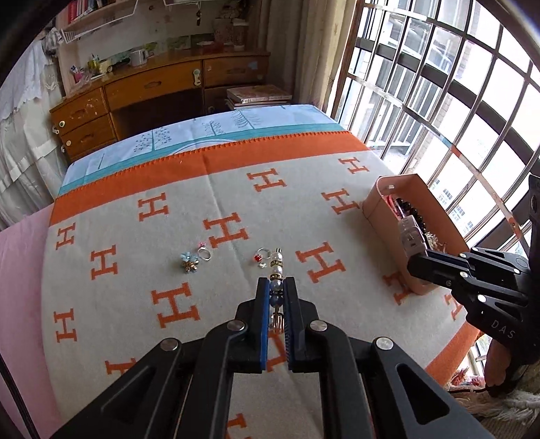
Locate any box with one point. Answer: (381, 214)
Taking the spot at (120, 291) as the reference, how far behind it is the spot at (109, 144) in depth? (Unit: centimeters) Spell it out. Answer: sixty-six centimetres
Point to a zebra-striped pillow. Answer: no zebra-striped pillow in this image
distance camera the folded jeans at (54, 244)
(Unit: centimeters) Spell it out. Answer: can't see any folded jeans
